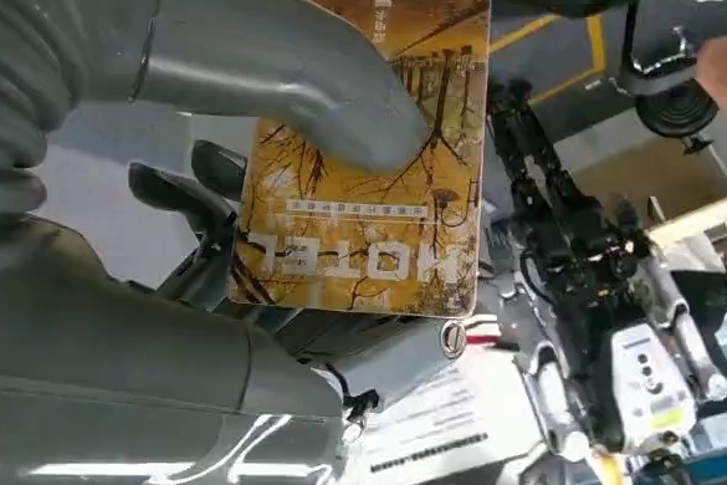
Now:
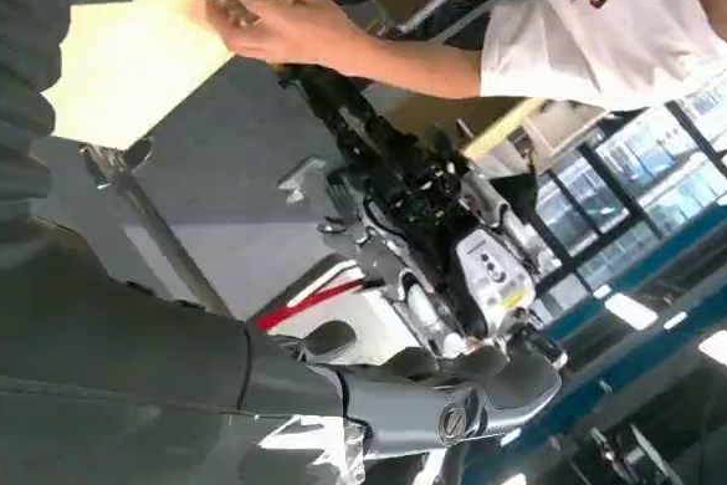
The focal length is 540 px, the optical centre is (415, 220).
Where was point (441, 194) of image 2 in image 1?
[611, 272]
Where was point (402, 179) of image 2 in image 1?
[569, 243]
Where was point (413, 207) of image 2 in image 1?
[574, 276]
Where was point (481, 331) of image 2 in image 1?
[614, 442]
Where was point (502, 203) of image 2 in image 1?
[680, 302]
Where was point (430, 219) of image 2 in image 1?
[590, 296]
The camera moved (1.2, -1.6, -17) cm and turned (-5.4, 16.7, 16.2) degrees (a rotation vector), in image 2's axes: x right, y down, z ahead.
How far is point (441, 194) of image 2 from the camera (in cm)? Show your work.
Same point in image 1: (611, 272)
Lens distortion: small
With the camera's turn undone = (611, 272) rotated by (5.4, -16.7, -16.2) degrees = (447, 188)
Disparity in x = 447 - 441 = 6 px, too small to triangulate
Estimated depth: about 220.7 cm
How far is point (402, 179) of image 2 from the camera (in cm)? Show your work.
Same point in image 1: (569, 243)
Lens distortion: small
With the camera's turn undone = (569, 243) rotated by (5.4, -16.7, -16.2) degrees = (403, 172)
Disparity in y = 172 - 179 = -7 px, too small to triangulate
Estimated depth: about 218.7 cm
